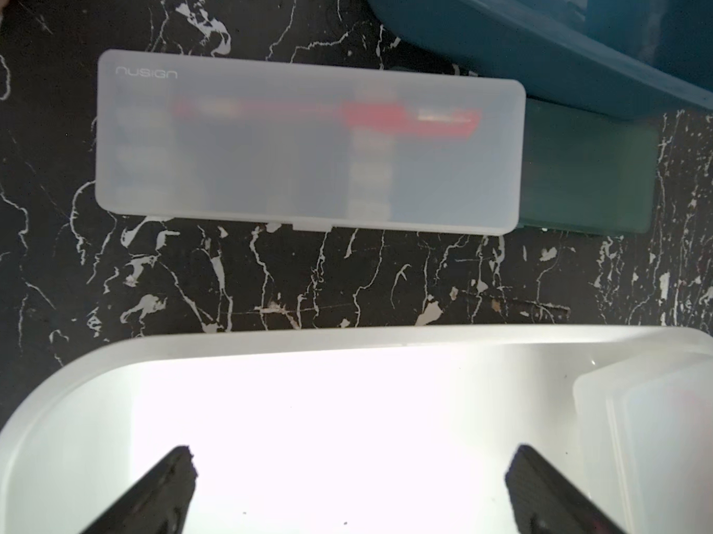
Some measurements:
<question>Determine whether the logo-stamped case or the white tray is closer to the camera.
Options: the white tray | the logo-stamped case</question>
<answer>the logo-stamped case</answer>
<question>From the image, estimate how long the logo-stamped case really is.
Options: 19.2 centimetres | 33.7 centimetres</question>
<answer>19.2 centimetres</answer>
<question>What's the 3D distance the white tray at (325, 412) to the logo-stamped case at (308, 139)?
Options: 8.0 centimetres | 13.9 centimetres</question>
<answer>13.9 centimetres</answer>
